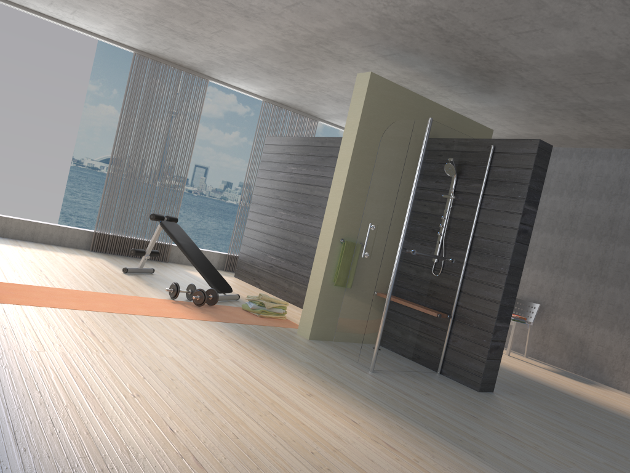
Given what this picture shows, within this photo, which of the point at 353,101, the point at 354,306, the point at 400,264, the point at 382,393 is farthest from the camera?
the point at 353,101

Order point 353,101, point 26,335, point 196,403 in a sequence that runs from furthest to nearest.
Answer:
point 353,101
point 26,335
point 196,403

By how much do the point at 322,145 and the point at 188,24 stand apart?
7.05 feet

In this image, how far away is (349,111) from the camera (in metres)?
5.12

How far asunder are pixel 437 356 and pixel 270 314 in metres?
1.74

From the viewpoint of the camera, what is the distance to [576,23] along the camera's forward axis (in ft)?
12.0

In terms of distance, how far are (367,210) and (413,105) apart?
1.32 metres

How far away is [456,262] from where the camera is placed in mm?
4744

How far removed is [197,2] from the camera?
4.94 m

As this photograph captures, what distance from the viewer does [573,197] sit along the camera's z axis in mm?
6956

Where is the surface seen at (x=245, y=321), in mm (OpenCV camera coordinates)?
(-659, 804, 5150)

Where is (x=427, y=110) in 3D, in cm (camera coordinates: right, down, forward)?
(112, -125, 544)

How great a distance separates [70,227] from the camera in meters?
7.26

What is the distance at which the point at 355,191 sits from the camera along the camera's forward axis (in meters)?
5.07

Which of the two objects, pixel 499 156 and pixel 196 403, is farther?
pixel 499 156

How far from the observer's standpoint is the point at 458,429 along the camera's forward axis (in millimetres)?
3429

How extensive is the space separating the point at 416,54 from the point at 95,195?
3465 cm

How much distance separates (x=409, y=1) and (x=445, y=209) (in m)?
1.65

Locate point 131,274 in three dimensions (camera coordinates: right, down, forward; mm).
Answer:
(-2109, 442, 6265)

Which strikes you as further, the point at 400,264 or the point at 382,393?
the point at 400,264

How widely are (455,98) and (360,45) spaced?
1.54 m

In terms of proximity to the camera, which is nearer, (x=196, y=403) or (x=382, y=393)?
(x=196, y=403)

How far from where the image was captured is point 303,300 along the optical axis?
21.9 ft
